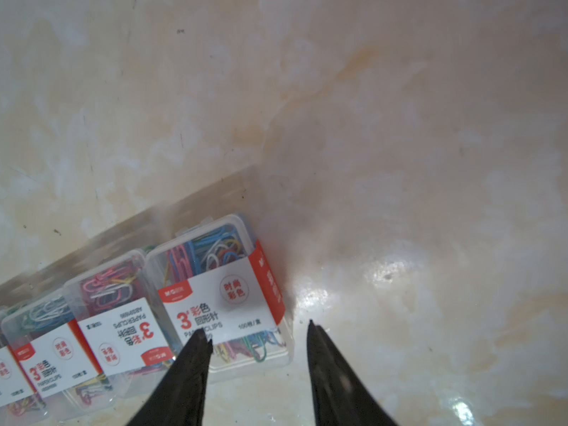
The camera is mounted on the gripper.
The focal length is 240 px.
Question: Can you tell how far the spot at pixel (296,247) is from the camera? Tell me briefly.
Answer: I'd say 0.126 m.

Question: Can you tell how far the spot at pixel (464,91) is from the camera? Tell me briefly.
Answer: I'd say 0.107 m.

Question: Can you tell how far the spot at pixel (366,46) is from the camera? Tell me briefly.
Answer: I'd say 0.105 m.

